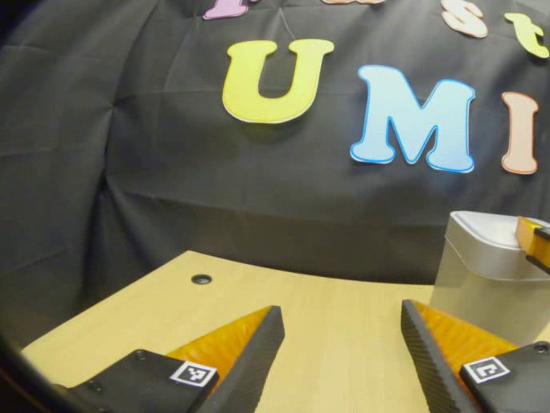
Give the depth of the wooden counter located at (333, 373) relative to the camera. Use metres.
approx. 0.364 metres
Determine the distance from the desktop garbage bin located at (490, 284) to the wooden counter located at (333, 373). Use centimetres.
approx. 31.8 centimetres
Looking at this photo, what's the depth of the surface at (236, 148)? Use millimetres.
approx. 746 millimetres
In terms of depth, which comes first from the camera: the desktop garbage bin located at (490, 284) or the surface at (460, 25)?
the desktop garbage bin located at (490, 284)
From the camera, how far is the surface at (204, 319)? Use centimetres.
approx. 52.5 centimetres
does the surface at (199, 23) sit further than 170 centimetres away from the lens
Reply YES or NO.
NO
